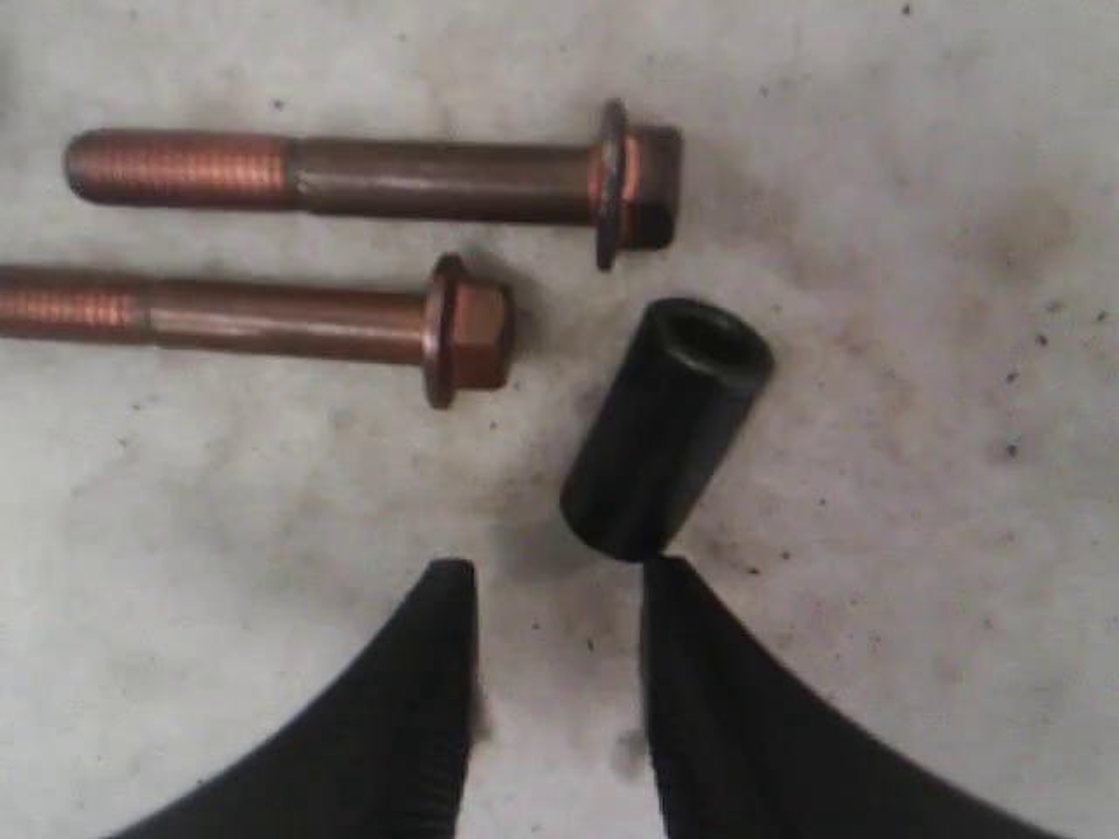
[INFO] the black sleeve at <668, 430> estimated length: 40 millimeters
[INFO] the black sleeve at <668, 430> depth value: 119 millimeters
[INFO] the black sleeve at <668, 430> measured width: 19 millimeters
